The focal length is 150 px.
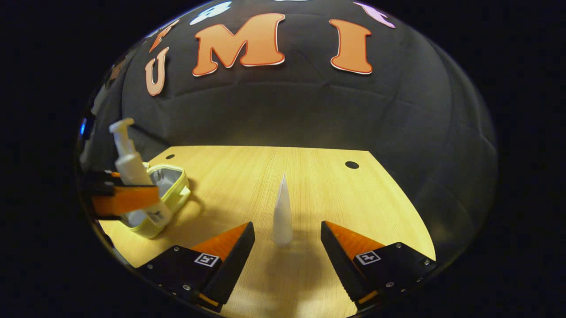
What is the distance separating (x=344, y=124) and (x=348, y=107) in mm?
84

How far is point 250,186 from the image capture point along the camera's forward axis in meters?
0.400

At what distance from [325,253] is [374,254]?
0.199 m

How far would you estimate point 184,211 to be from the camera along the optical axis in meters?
0.291

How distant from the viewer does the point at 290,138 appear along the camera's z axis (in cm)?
59.8

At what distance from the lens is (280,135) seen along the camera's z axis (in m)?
0.594

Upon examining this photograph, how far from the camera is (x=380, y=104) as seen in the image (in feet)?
1.472

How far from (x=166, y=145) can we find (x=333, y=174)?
0.899m

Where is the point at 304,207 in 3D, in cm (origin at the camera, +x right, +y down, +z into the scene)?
(5.2, 13.4, 32.5)

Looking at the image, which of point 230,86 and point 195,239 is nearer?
point 195,239

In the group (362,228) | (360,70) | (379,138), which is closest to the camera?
(362,228)

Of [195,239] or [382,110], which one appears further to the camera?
[382,110]

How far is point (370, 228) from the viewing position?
246 millimetres

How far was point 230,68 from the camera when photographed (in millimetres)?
394

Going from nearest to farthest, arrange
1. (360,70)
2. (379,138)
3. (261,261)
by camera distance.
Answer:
(261,261)
(360,70)
(379,138)

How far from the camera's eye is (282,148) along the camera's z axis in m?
0.622

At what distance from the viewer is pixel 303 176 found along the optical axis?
44.3cm

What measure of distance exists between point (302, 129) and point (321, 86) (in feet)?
0.698

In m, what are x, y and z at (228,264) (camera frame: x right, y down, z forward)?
(-0.037, 0.080, 0.065)

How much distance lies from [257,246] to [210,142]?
578 mm

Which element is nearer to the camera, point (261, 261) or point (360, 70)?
point (261, 261)

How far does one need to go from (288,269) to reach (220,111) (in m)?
0.620

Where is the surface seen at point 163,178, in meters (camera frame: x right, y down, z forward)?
(-0.424, 0.074, 0.371)
